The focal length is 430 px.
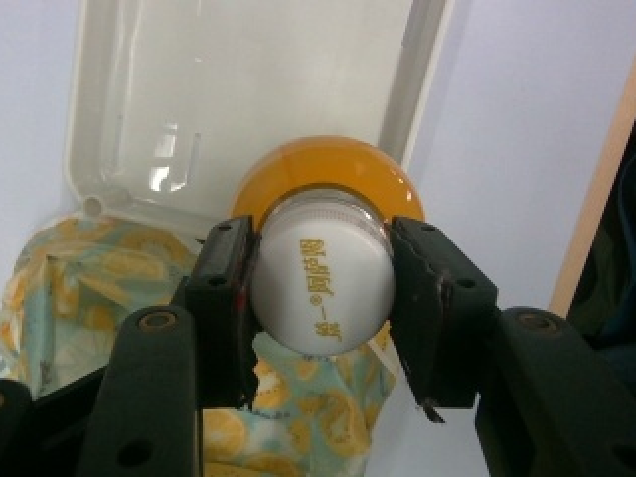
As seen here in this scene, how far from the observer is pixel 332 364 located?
22.6 centimetres

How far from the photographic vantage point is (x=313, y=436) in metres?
0.260

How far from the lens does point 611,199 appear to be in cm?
37.3

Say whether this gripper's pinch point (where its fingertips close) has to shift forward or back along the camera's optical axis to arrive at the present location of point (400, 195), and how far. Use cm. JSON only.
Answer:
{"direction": "forward", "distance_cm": 2.3}

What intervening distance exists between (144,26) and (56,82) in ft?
0.245

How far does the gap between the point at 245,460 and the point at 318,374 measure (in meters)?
0.154

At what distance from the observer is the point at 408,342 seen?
0.093 meters

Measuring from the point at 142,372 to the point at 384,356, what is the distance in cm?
23.3

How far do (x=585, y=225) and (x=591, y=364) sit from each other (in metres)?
0.277

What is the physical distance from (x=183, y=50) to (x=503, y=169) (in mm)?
221

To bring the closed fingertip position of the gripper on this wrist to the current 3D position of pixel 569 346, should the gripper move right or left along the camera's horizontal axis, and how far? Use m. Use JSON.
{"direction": "right", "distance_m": 0.038}

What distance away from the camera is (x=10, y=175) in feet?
0.969

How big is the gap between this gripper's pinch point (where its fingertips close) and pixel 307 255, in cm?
2.3

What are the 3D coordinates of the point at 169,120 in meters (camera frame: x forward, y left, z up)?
(0.280, 0.099, 0.079)

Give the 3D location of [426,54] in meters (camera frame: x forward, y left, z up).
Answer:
(0.269, -0.065, 0.112)

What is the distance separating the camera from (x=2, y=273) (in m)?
0.312

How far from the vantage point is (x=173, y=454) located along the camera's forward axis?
0.048m

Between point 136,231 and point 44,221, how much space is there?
105 mm

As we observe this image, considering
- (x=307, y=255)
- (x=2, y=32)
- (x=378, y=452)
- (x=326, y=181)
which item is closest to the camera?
(x=307, y=255)

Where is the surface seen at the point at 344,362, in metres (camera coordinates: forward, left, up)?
(0.273, -0.016, -0.078)

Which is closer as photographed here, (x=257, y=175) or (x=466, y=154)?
(x=257, y=175)

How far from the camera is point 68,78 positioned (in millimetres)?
280

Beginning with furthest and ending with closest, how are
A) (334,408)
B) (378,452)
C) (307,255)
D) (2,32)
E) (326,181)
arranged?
(378,452) → (2,32) → (334,408) → (326,181) → (307,255)

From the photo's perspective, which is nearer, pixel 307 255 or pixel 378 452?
pixel 307 255

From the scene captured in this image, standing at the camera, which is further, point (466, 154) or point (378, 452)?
point (378, 452)

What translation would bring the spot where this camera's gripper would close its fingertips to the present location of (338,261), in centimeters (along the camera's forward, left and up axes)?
(-2.2, -0.4, 0.3)

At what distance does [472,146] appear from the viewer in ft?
0.940
